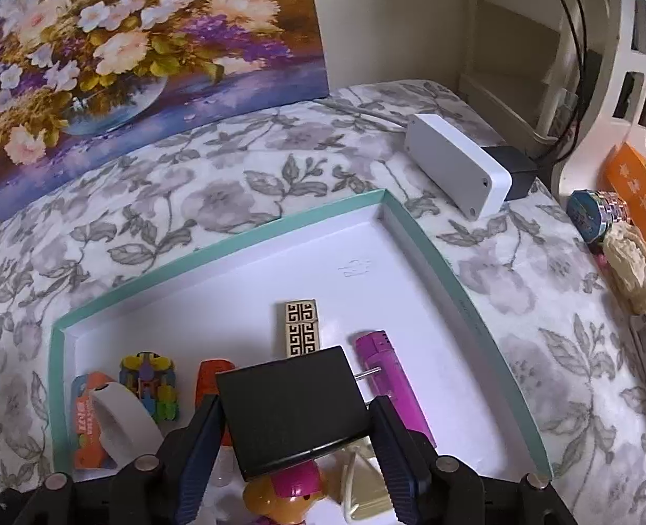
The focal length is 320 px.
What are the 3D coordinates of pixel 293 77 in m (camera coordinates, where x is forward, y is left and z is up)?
(0.368, 0.032, 0.240)

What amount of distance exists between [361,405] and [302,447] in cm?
2.6

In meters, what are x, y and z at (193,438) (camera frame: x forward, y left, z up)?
(0.076, 0.037, -0.049)

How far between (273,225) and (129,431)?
16.2 centimetres

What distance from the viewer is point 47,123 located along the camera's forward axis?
0.30m

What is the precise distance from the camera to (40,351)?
20.7 centimetres

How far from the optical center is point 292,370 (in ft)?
0.37

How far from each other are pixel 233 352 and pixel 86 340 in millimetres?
135

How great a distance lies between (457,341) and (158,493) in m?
0.19

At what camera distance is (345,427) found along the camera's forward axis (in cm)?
9.9

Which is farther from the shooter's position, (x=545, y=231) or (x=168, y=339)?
(x=545, y=231)

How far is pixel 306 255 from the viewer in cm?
24.1

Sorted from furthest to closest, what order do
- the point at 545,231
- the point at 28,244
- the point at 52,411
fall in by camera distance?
the point at 28,244
the point at 545,231
the point at 52,411

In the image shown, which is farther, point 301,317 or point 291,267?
point 291,267

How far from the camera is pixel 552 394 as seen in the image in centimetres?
16.9

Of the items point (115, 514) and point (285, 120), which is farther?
point (285, 120)

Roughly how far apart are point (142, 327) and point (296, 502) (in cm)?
17.0

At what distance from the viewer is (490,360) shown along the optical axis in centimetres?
16.9

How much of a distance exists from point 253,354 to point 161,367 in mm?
60

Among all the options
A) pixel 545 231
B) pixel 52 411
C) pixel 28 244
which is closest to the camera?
pixel 52 411

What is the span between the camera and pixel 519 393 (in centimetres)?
14.7

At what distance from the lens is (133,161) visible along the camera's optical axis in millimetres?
357

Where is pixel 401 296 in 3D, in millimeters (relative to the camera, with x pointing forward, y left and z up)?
(217, -54, -22)
